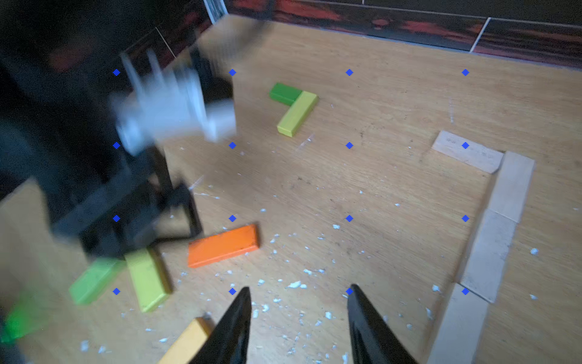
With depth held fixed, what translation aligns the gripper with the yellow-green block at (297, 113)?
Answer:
Right 0.4 cm; up 2.8 cm.
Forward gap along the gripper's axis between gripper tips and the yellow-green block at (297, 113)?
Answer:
29.6 cm.
